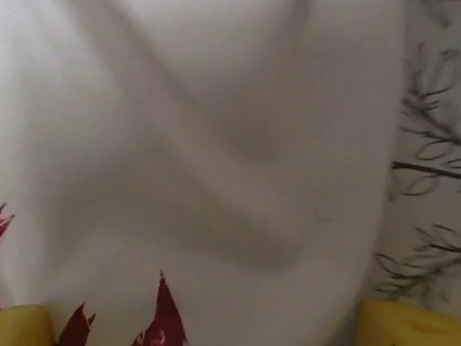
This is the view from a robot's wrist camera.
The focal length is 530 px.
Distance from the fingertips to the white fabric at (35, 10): 67 mm.
